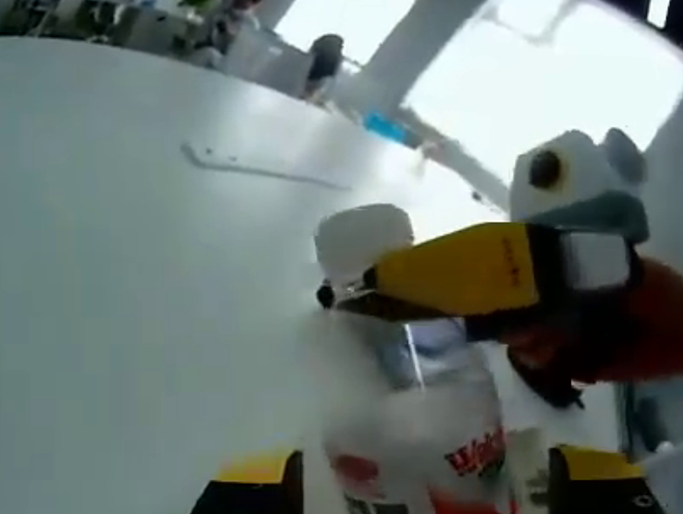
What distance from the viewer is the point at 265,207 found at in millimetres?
365

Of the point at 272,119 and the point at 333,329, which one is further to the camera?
the point at 272,119

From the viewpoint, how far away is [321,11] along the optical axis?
3.364 metres

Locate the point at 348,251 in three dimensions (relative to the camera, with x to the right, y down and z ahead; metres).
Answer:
(0.002, -0.002, 0.107)

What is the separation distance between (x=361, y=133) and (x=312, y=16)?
10.822ft

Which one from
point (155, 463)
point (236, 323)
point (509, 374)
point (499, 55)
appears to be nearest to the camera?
point (155, 463)

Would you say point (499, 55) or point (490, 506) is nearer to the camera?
point (490, 506)

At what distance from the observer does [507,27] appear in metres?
2.279

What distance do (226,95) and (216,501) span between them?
74.6 cm

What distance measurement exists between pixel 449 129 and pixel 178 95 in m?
2.499

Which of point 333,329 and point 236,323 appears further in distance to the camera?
point 333,329

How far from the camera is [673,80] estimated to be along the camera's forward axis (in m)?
1.495

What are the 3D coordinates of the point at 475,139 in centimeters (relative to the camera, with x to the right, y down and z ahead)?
(97.6, -91.8, 251.5)

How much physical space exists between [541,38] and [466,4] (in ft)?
2.438

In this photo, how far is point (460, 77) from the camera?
100.77 inches

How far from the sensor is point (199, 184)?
0.334 metres

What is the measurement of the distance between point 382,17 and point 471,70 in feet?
3.738

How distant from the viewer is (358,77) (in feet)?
6.441

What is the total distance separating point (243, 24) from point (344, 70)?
0.738 metres

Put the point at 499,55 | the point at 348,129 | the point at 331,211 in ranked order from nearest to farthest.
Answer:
the point at 331,211 → the point at 348,129 → the point at 499,55

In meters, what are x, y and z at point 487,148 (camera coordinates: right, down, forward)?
(1.051, -0.842, 2.462)

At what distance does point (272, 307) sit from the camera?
0.818 ft

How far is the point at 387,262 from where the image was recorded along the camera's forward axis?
92 millimetres
